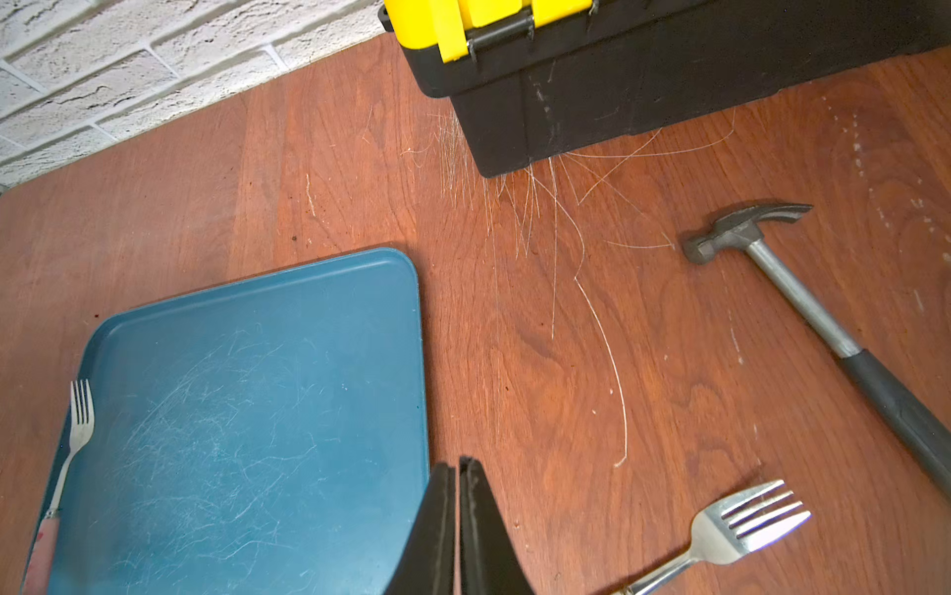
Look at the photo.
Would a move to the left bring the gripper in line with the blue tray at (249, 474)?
Yes

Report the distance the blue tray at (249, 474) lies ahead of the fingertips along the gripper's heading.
Approximately 11.3 centimeters

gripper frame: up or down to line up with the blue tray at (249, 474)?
Down

